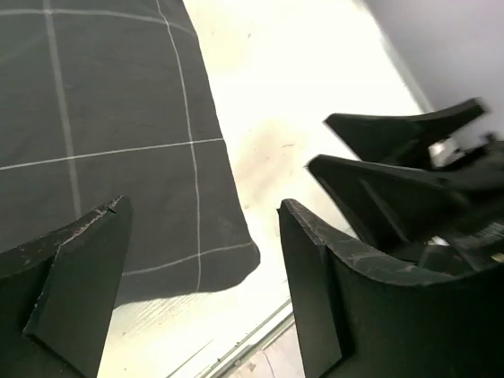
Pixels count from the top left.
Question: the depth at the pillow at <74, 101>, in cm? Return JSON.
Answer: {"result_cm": 23.9}

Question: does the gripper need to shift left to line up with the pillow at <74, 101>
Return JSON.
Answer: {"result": true}

